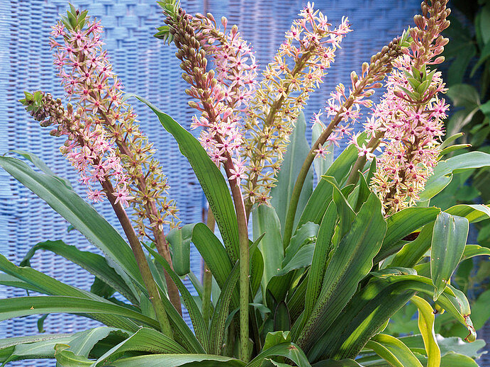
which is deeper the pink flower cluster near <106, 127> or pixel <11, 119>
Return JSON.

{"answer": "pixel <11, 119>"}

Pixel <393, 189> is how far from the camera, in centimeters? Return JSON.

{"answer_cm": 125.4}

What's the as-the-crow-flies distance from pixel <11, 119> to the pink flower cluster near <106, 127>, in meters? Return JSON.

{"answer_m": 0.460}

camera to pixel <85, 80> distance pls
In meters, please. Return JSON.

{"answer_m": 1.253}

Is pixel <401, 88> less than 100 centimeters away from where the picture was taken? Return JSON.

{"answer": false}

